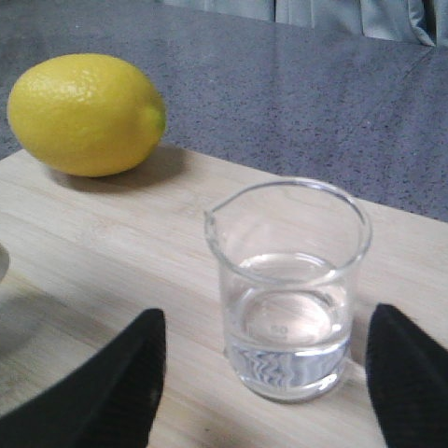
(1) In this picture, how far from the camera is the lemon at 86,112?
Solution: 8.8 inches
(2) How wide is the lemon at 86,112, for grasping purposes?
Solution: 3.1 inches
